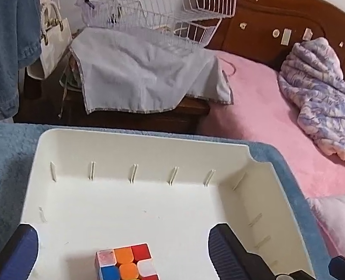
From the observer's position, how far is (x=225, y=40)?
45.62 inches

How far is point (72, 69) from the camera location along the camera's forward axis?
0.739 metres

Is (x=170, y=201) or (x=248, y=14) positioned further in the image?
(x=248, y=14)

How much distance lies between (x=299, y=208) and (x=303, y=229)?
0.044m

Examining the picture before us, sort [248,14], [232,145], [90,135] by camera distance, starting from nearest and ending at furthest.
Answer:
[90,135]
[232,145]
[248,14]

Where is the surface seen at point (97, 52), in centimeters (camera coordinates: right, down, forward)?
(-22.9, -28.0, 78.9)

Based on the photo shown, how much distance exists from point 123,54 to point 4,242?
71.3 cm

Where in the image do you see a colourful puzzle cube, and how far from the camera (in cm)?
[128, 275], 22.8 cm

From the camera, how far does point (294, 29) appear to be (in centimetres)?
118.6

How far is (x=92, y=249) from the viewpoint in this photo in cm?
28.8

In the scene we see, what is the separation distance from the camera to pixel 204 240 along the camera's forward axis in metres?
0.343

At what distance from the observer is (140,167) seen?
14.36 inches

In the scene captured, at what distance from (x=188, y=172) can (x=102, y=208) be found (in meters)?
0.134

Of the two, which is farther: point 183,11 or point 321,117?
point 183,11

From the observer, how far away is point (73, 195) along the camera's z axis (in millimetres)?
334

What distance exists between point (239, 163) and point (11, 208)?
0.332 meters

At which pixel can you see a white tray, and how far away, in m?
[271, 197], 0.347 m

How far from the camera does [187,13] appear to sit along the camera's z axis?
3.470 feet

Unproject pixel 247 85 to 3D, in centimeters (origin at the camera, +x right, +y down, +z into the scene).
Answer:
(30.6, -21.6, 102.6)
